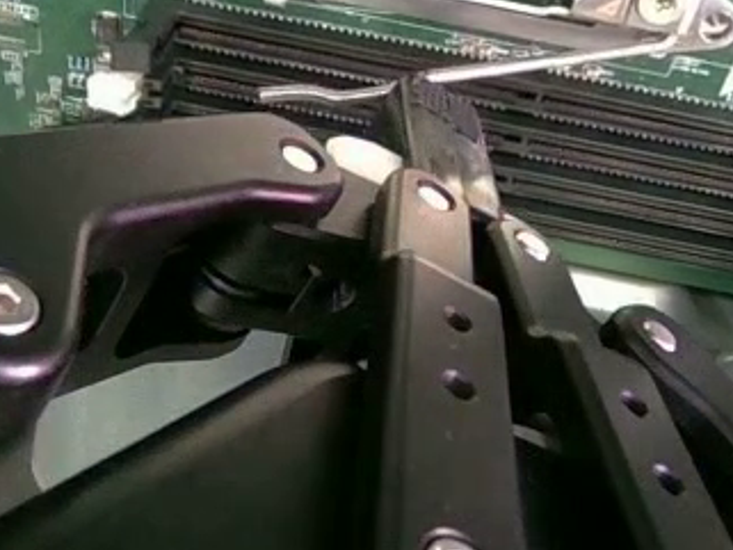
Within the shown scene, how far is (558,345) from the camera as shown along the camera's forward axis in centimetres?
10.4

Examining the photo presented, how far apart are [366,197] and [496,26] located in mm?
60

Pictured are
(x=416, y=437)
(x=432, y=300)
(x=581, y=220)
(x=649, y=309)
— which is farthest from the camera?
(x=581, y=220)

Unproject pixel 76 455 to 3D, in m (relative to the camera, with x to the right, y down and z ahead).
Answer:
(-0.049, 0.030, 0.153)

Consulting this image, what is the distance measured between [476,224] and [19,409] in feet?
0.250

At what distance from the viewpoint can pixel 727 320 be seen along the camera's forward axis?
20.5 centimetres

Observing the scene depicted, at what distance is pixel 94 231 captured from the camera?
0.280 feet

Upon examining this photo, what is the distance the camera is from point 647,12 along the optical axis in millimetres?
154

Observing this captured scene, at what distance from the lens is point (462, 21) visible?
0.164 meters

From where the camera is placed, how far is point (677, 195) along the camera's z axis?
18.4cm

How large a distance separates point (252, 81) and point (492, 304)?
90mm

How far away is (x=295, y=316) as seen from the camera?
0.375 feet

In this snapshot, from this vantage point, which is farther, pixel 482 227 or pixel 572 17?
pixel 572 17

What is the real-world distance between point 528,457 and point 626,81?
101 mm

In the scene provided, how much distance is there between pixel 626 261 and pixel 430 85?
70mm

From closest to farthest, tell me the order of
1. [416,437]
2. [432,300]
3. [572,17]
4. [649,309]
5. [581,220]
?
[416,437] → [432,300] → [649,309] → [572,17] → [581,220]

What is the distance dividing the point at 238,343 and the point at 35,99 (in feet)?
0.344

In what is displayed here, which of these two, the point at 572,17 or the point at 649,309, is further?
the point at 572,17

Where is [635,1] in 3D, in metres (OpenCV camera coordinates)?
(0.046, -0.047, 0.153)

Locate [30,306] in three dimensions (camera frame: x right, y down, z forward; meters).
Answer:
(-0.027, 0.003, 0.073)

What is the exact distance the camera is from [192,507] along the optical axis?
7.0 centimetres

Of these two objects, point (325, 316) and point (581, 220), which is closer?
point (325, 316)

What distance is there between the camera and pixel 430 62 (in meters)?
0.172
